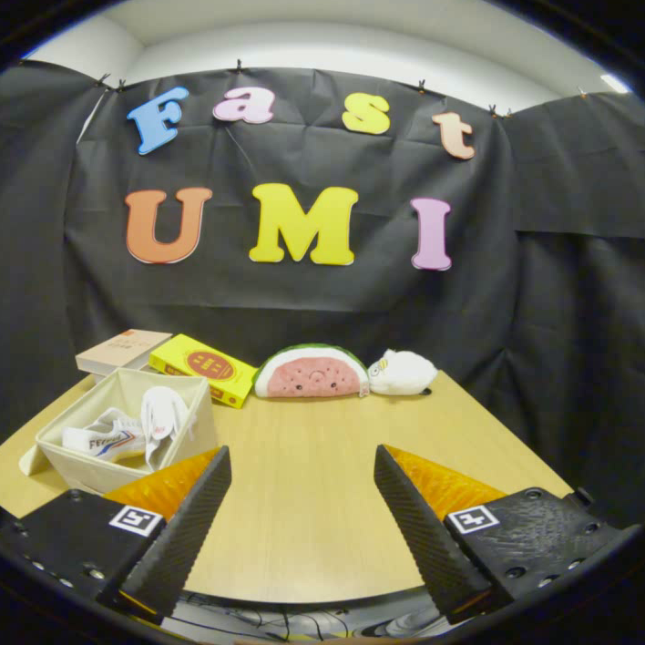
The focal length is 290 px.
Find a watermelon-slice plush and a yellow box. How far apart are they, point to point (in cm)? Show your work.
Watermelon-slice plush: at (311, 373), depth ~ 71.7 cm
Yellow box: at (203, 366), depth ~ 70.2 cm
Difference across the image ~ 27.2 cm
Depth difference = 71.7 - 70.2 = 1.5 cm
Straight-line distance = sqrt(difference across the image**2 + depth difference**2) = sqrt(27.2**2 + 1.5**2) = 27.2 cm
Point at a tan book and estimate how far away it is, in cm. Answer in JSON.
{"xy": [122, 350], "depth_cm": 65.8}
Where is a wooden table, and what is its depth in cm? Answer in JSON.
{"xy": [311, 499], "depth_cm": 38.2}
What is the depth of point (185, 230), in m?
0.947
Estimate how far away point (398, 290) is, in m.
1.012
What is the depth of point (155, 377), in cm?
46.2
